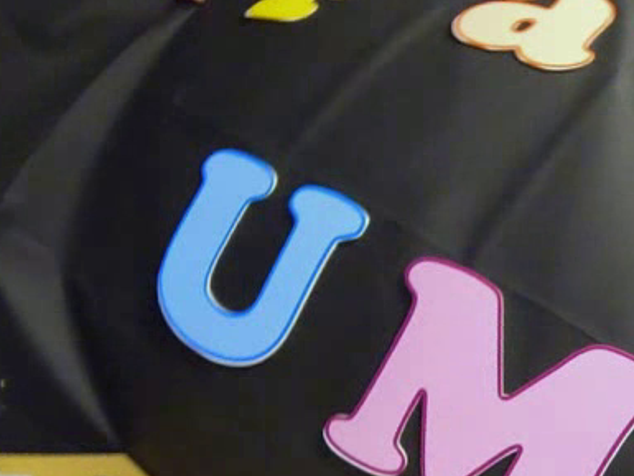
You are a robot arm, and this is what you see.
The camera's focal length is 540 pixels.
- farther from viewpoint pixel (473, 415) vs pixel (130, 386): pixel (130, 386)
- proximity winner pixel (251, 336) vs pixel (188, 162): pixel (251, 336)
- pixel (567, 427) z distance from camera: 46 cm
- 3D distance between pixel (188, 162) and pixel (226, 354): 35 cm
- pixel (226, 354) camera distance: 71 cm
